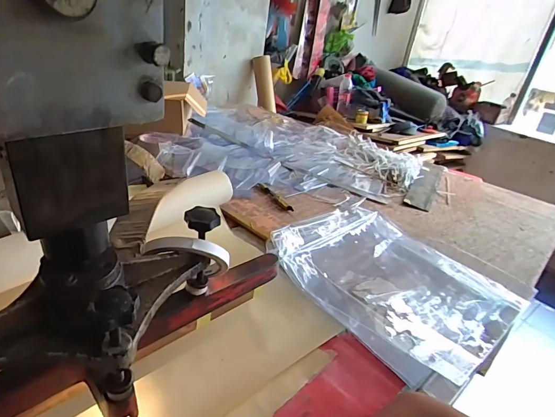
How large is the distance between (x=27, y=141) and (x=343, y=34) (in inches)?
88.35

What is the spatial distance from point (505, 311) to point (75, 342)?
0.58 metres

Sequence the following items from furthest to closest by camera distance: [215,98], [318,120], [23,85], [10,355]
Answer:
[318,120], [215,98], [10,355], [23,85]

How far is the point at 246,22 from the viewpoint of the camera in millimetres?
1588

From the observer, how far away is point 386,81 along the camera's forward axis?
2.15m

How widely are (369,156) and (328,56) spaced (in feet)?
3.90

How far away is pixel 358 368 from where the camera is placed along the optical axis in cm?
46.3

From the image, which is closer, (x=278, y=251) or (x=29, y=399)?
(x=29, y=399)

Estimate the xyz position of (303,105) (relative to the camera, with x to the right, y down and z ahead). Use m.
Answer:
(0.137, -0.567, 2.053)

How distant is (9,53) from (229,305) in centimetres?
37.0

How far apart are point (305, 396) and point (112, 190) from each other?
313mm

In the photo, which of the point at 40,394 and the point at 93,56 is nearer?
the point at 93,56

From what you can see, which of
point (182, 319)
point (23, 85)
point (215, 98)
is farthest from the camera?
point (215, 98)

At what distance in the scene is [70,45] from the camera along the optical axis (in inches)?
7.44

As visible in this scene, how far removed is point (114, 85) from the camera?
215 mm

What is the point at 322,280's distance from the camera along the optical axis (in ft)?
1.87

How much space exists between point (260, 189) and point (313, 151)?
35.7cm

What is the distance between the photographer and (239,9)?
1.54m

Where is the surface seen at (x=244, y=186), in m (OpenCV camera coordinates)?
(-0.077, -0.049, 0.823)

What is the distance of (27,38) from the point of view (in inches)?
6.80

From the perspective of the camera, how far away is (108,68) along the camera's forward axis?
0.21 metres

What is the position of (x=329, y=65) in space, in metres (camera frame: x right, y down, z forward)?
(0.283, -0.791, 2.072)

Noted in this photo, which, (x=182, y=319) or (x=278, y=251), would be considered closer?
(x=182, y=319)
